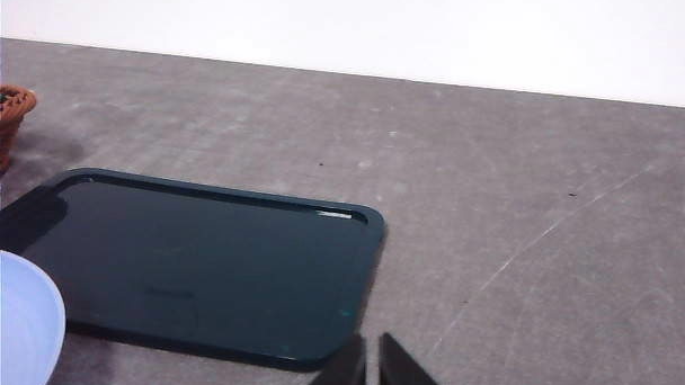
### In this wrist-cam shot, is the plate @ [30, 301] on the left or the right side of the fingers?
Left

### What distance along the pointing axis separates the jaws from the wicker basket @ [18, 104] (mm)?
~301 millimetres

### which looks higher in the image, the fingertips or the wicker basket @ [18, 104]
The wicker basket @ [18, 104]

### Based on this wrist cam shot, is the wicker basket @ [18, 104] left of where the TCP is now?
Yes

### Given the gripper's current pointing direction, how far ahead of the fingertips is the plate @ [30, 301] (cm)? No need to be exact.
~14 centimetres

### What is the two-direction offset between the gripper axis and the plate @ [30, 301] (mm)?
Left by 181 millimetres / down by 63 millimetres

